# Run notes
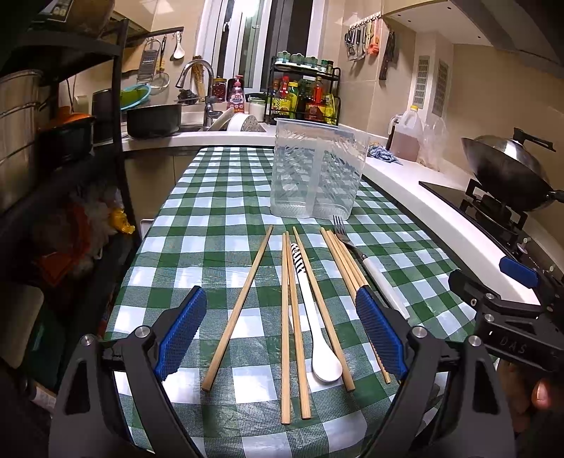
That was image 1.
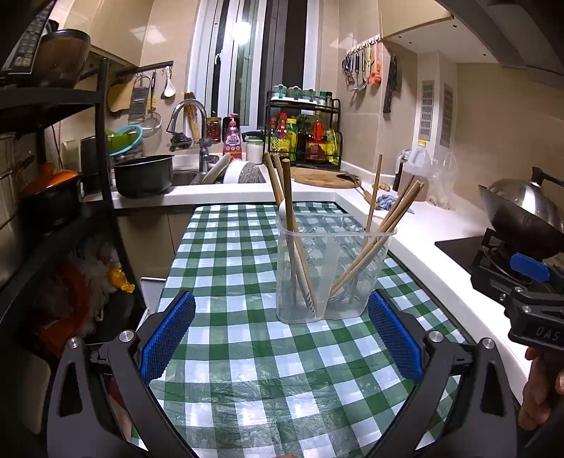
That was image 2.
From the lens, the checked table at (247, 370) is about 22.1cm away.
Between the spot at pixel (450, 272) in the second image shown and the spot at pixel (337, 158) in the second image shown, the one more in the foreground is the spot at pixel (450, 272) in the second image shown.
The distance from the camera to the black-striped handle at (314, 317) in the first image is 19.1cm.
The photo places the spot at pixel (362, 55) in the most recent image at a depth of 74.2cm.
